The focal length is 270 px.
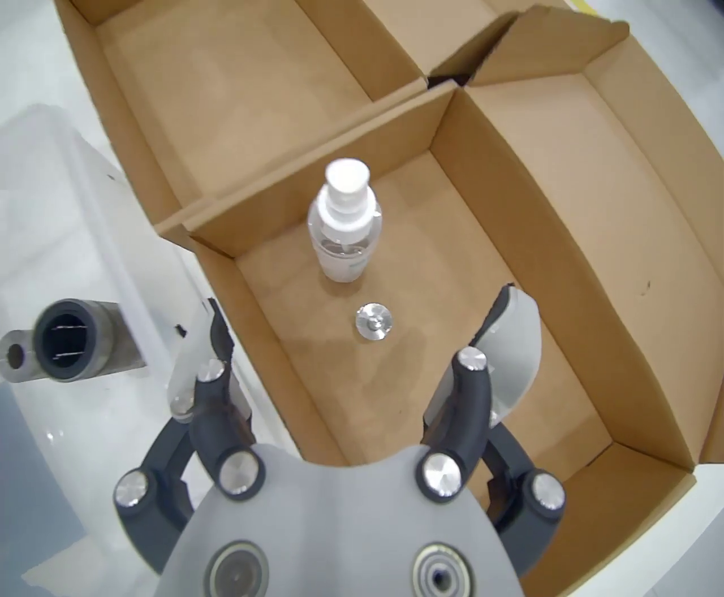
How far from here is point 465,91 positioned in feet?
0.59

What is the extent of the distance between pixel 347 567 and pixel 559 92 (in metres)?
0.34

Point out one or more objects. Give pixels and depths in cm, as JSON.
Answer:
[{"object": "disc", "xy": [372, 320], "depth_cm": 22.0}]

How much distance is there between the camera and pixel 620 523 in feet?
0.52

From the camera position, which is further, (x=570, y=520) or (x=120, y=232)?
(x=570, y=520)

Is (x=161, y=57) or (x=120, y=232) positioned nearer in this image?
(x=120, y=232)

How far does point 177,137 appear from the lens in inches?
9.48

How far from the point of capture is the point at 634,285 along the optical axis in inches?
6.93

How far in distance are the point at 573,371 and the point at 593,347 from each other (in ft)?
0.13

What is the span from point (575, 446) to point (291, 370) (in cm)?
24.8

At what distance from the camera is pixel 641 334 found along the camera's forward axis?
6.52 inches

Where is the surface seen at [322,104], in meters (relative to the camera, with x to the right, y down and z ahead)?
(-0.029, -0.174, 0.247)

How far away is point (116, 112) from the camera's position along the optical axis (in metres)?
0.21

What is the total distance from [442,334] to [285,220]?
0.524 ft

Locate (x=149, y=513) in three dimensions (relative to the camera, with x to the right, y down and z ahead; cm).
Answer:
(-5.1, 5.5, 6.3)

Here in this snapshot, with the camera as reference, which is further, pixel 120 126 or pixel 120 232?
pixel 120 126

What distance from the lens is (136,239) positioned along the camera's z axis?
6.48 inches

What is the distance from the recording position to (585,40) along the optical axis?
20.7 cm
